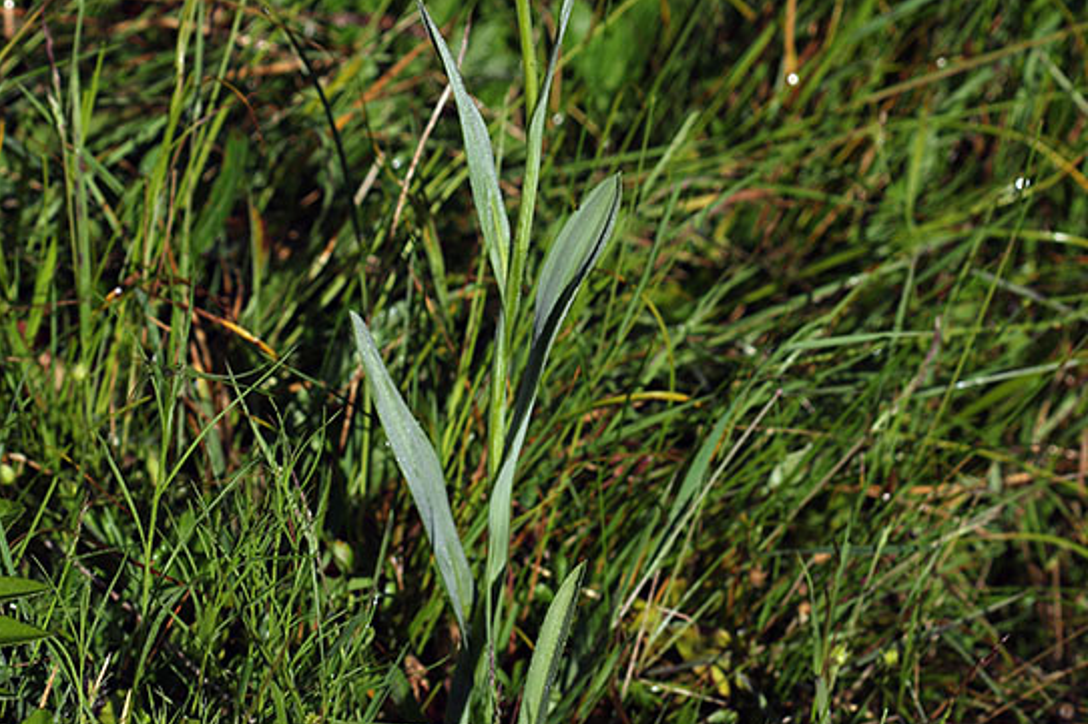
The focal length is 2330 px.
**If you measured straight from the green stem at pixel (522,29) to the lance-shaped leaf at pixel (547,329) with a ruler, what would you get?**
about 90 mm

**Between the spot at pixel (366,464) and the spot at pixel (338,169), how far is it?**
about 154 mm

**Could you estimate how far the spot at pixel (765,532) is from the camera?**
about 825 mm

